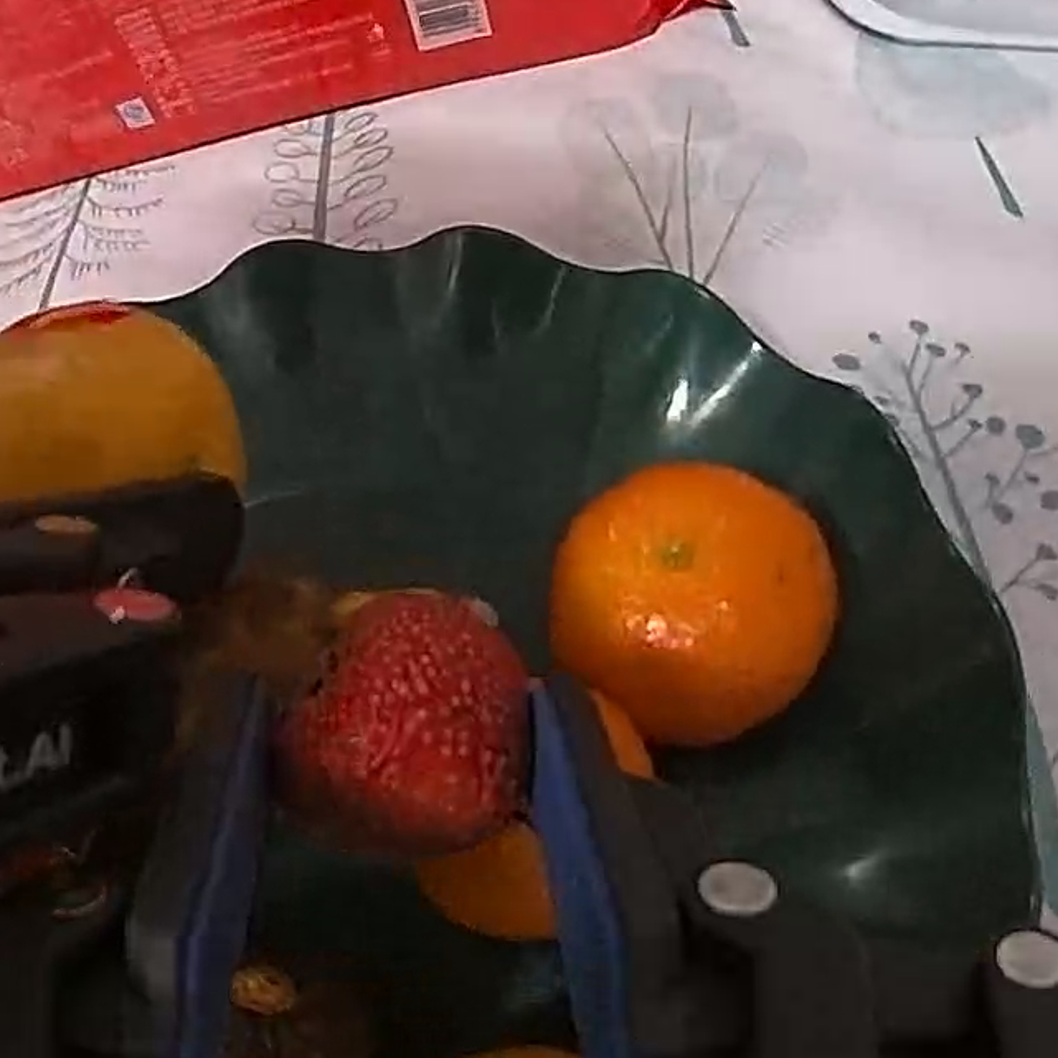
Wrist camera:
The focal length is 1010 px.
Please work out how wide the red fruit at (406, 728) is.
27 mm
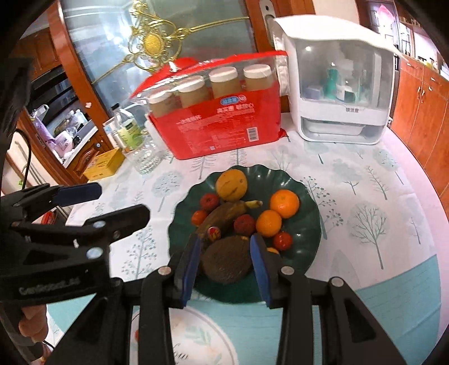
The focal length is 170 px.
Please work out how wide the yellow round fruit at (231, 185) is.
58 mm
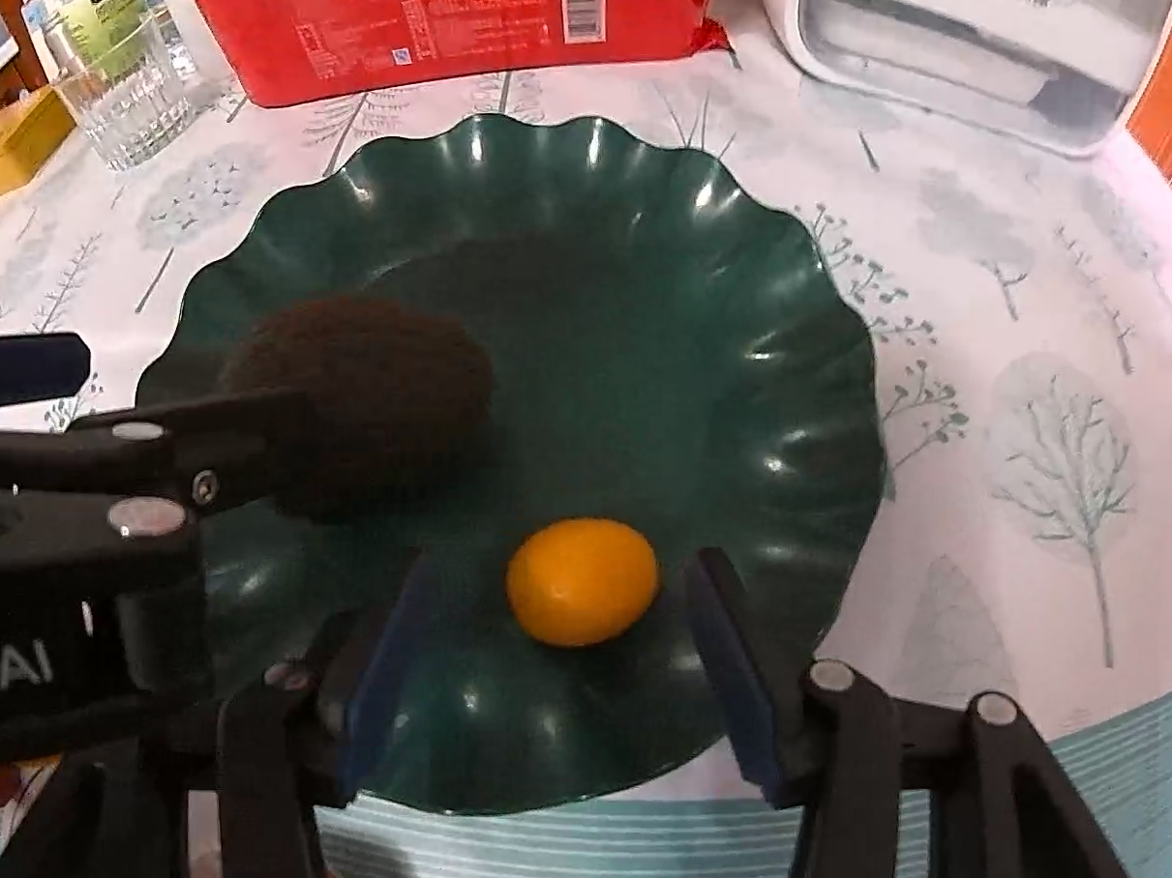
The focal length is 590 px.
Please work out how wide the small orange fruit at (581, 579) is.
37 mm
